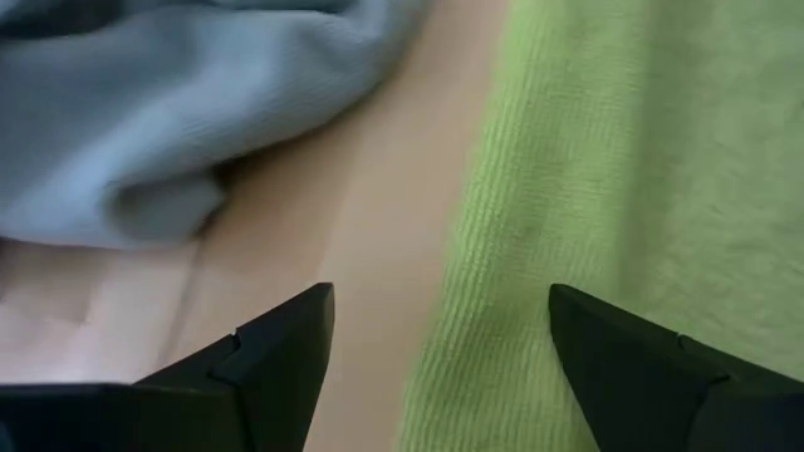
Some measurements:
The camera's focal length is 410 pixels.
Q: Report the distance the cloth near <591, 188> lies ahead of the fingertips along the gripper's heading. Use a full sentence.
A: The remaining forward travel before the fingers are even with the cloth near <591, 188> is 0.018 m.
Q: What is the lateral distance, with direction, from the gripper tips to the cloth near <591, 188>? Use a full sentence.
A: To line the gripper up with the cloth near <591, 188>, it needs to move 0.043 m right.
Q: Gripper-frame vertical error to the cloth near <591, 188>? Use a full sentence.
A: According to the wrist camera, the cloth near <591, 188> sits relative to the claw's center line at 0.027 m up.
